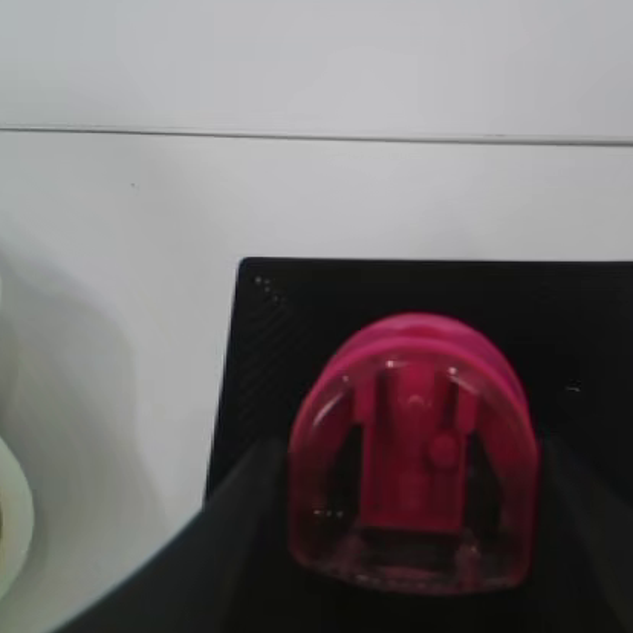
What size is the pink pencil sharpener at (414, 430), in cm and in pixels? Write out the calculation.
Physical size ≈ 4.0 cm
Edges: (408, 591), (420, 314)
Apparent size = √((420 − 408)² + (591 − 314)²) = 277 px
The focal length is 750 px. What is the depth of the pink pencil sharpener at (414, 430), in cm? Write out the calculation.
Depth = focal length × physical size / apparent size = 750 × 4.0 / 277 = 10.8 cm
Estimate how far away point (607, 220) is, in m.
0.246
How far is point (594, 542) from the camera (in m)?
0.085
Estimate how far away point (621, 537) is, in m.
0.087
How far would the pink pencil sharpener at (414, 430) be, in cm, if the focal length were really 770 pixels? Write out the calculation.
Depth = focal length × physical size / apparent size = 770 × 4.0 / 277 = 11.1 cm
